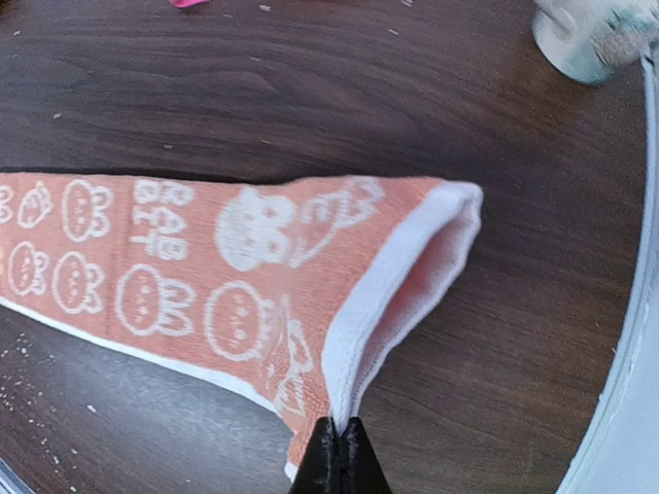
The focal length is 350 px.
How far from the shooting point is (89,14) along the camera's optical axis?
261mm

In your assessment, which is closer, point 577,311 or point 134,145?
point 577,311

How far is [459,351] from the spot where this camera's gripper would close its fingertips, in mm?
129

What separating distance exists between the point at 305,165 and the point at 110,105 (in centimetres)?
18.9

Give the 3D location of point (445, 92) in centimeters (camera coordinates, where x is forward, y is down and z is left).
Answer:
(21.2, -10.3, -7.4)

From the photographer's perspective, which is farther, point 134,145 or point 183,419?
point 134,145

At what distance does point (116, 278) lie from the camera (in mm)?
217

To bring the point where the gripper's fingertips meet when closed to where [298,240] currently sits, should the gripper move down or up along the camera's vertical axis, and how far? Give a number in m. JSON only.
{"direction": "up", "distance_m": 0.057}

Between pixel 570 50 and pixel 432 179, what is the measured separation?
5.67 inches

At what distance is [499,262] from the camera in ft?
0.652

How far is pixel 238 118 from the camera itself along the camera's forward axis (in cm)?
22.5

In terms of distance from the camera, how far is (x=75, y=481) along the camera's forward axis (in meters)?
0.215

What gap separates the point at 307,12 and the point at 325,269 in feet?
0.648

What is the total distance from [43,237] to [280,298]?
0.226 metres

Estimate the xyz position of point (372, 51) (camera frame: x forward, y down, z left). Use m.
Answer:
(0.220, -0.136, -0.026)

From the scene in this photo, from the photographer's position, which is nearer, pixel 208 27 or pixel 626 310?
pixel 626 310

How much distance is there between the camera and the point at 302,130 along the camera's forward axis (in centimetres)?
21.9

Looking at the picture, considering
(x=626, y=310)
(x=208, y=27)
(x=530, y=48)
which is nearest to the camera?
(x=626, y=310)

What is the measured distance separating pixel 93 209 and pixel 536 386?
0.339 metres

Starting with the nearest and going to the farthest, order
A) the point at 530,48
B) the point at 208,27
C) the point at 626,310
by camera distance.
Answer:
the point at 626,310
the point at 530,48
the point at 208,27

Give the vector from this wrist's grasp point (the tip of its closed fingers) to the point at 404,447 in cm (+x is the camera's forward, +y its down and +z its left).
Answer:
(10.2, 7.4, -4.3)

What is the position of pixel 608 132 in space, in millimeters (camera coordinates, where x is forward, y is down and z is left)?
(197, -85, -205)

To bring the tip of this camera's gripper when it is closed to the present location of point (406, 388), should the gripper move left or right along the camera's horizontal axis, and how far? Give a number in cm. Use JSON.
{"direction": "right", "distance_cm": 4.2}

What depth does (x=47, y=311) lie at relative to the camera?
224mm

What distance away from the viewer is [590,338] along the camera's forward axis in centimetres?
18.7

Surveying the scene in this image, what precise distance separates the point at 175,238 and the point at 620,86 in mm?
361

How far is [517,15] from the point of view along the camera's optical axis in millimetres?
212
